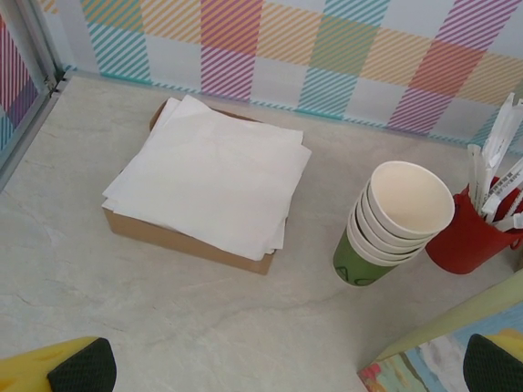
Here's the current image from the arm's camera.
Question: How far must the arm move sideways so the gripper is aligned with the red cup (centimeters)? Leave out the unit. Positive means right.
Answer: +24

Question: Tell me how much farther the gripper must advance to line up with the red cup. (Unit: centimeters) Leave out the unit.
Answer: 33

